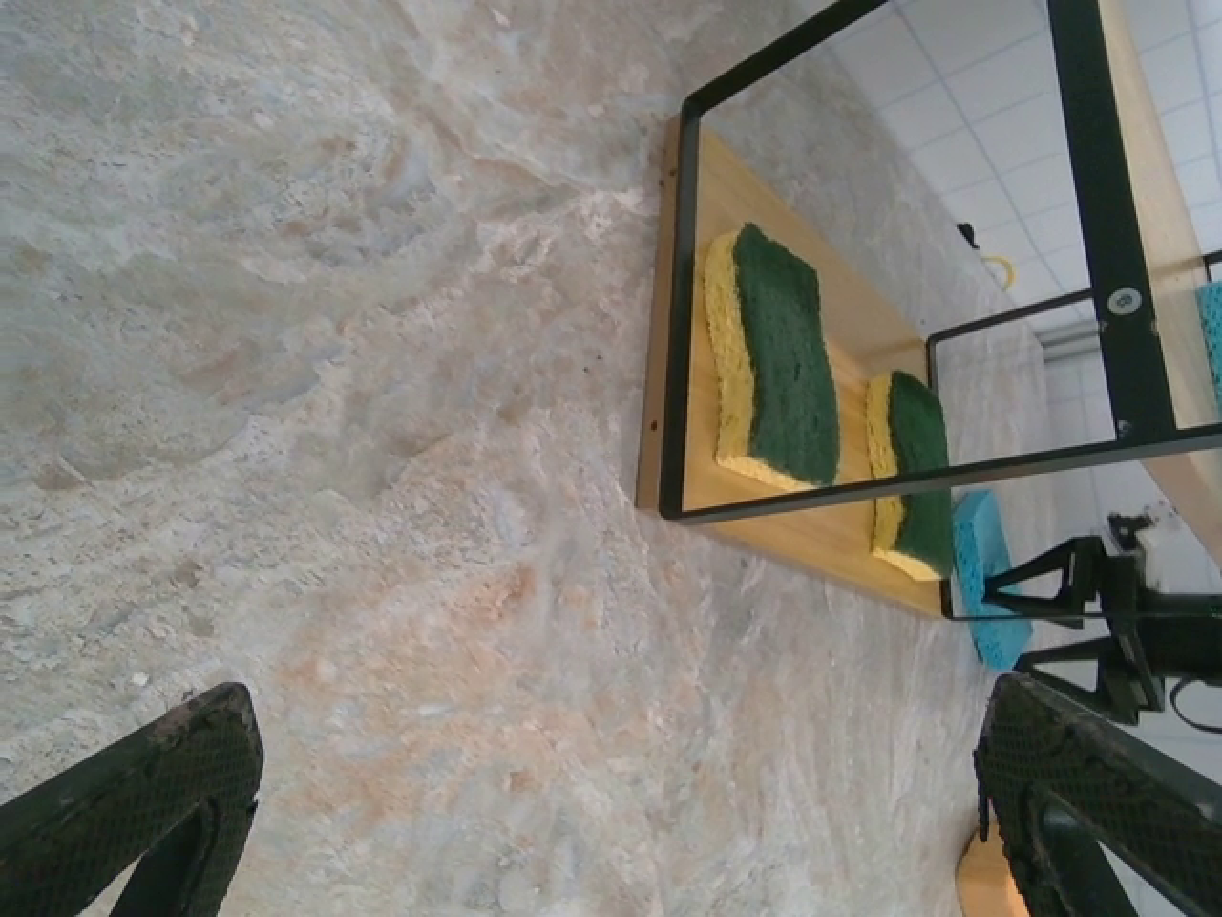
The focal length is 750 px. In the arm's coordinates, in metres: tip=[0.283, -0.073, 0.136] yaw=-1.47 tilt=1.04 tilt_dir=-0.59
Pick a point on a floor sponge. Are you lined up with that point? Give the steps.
Floor sponge: pixel (778, 434)
Spot straight below the gripper: (226, 688)
Offset right in the picture ≈ 0.202 m
Offset up in the picture ≈ 0.098 m
Picture right, in the arm's axes = (cos(yaw), sin(yaw)) = (cos(-1.47), sin(-1.47)) = (0.101, -0.995)
Picture up, in the arm's axes = (-sin(yaw), cos(yaw)) = (0.995, 0.101)
Move = offset right × picture right + offset up × picture up = 0.202 × (0.101, -0.995) + 0.098 × (0.995, 0.101) = (0.118, -0.191) m
Target = tip + move = (0.283, -0.073) + (0.118, -0.191) = (0.401, -0.264) m
Length of the move = √(0.118² + (-0.191)²) = 0.225 m
Lined up (within 0.02 m)? 0.225 ≥ 0.02, so no
